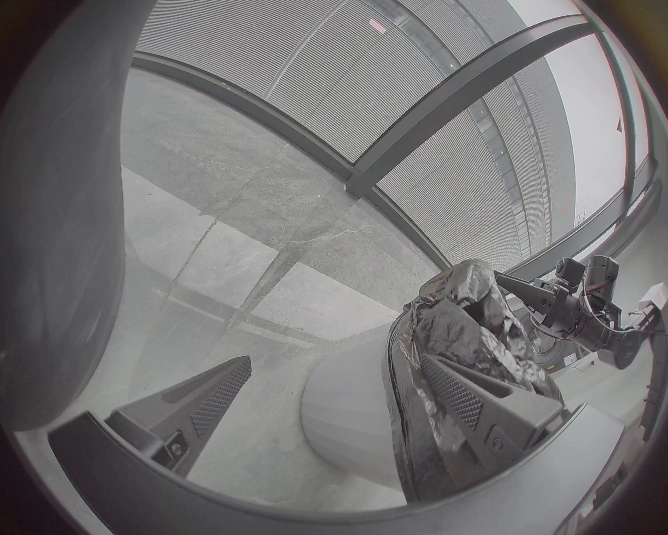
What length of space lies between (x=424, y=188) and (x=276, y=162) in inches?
25.94

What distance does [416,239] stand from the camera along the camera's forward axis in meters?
0.845

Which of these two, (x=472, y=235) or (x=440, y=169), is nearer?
(x=440, y=169)

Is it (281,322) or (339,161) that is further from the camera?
(339,161)

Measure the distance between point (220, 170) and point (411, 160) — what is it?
0.703 metres

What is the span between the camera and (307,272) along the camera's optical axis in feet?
1.066

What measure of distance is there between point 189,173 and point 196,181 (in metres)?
0.026

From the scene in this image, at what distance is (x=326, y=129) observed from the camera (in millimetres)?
589

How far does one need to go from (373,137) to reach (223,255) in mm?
687

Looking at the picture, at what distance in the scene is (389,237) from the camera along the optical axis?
2.188 ft

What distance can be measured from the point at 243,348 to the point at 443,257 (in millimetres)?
1138

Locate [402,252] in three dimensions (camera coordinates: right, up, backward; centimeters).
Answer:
(26.9, 6.4, -68.2)

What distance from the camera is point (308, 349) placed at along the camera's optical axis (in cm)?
25.5

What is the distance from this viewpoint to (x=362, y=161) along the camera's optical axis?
2.005ft

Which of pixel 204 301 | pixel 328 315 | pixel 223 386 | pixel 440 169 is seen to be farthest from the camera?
pixel 440 169

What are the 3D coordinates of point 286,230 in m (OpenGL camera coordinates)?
(-0.094, 0.075, -0.339)

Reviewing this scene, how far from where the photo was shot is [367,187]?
0.613m

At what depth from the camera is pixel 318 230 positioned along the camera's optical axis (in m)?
0.403

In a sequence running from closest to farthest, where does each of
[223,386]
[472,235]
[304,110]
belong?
[223,386] → [304,110] → [472,235]

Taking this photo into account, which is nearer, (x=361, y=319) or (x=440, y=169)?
(x=361, y=319)

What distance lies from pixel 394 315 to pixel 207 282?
0.411 metres

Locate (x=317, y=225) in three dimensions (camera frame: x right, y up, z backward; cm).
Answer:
(-3.9, 10.0, -41.2)

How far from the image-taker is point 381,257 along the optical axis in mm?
542
